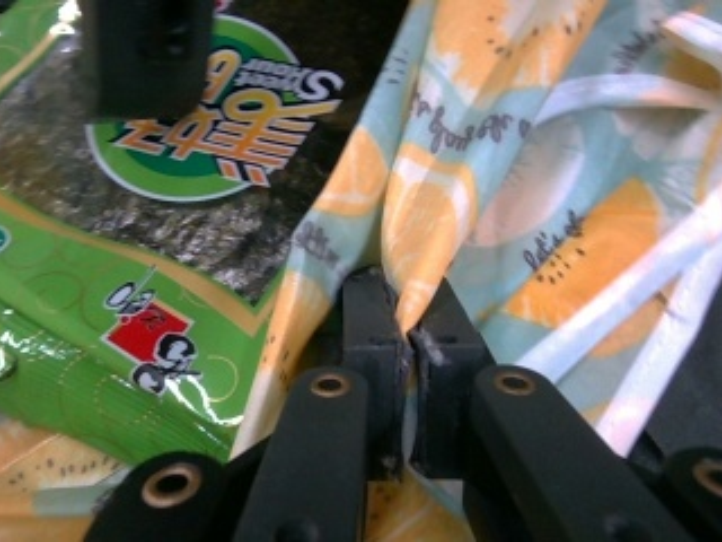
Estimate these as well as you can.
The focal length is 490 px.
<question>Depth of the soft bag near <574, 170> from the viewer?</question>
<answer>11.8 cm or so.</answer>
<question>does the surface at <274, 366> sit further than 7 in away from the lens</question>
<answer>nope</answer>
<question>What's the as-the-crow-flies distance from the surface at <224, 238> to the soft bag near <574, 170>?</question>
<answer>I'd say 8.3 cm.</answer>
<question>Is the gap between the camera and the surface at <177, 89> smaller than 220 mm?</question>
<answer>yep</answer>
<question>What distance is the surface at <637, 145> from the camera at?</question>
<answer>11.9 cm from the camera.</answer>
